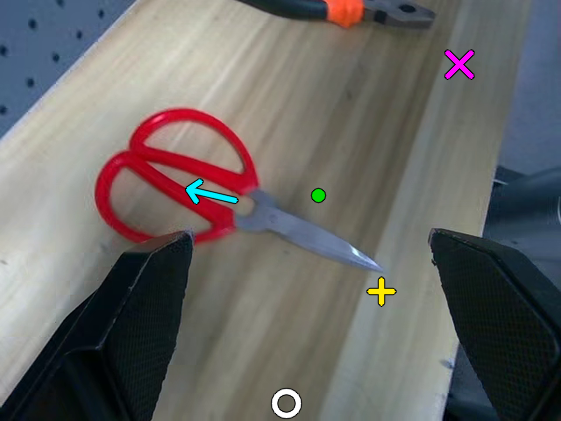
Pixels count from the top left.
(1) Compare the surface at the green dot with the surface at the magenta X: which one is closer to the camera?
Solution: surface at the green dot
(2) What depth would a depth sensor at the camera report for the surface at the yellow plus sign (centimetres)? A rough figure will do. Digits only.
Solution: 19
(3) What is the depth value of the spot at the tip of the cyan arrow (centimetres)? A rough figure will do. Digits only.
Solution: 20
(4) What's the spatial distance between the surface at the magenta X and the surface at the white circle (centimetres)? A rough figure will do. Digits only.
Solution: 27
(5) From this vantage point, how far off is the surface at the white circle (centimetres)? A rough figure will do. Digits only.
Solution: 17
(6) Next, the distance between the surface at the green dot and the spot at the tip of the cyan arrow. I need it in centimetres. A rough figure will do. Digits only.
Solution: 8
